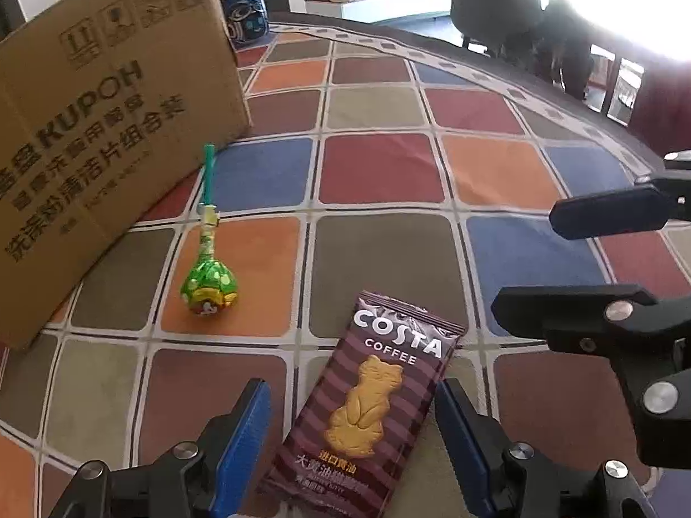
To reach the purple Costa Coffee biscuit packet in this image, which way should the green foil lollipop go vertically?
down
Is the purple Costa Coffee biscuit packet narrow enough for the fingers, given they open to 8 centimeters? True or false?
true
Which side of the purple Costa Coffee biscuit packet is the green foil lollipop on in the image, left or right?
left
